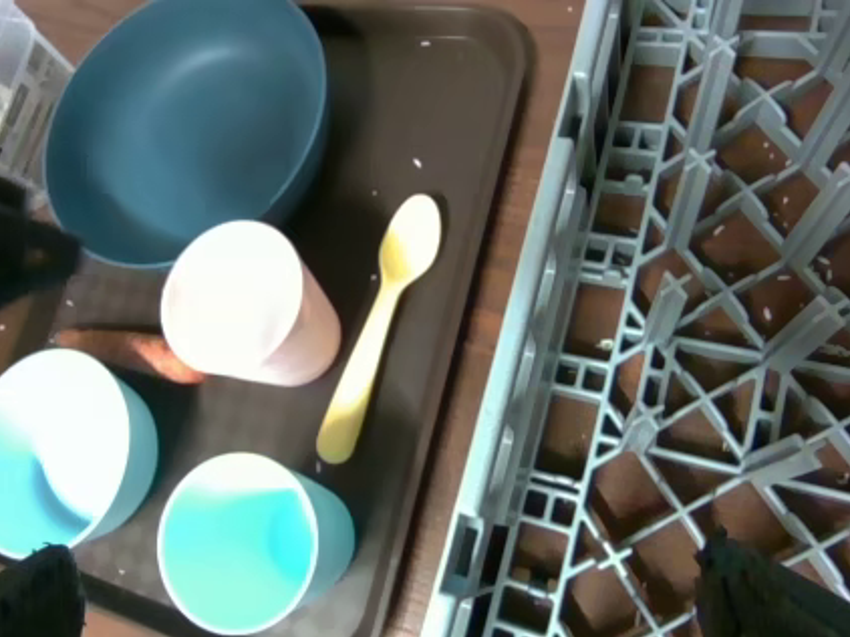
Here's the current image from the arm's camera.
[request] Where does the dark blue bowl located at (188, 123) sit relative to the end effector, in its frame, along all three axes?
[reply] 5.3 inches to the left, 1.2 inches up, 16.3 inches forward
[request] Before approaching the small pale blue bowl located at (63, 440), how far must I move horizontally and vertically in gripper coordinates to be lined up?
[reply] 8.0 inches to the left, 6.0 inches down
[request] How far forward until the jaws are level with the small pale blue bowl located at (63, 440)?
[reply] 11.4 inches
